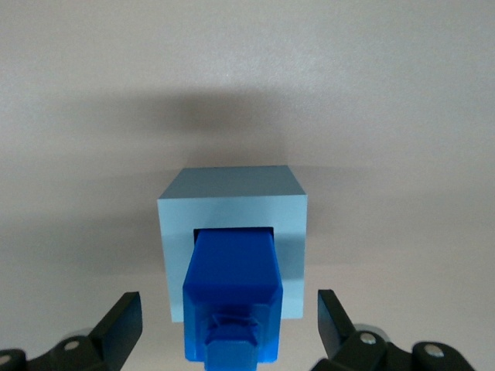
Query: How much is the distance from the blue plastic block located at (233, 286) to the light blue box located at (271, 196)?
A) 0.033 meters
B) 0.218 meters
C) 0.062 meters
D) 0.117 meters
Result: C)
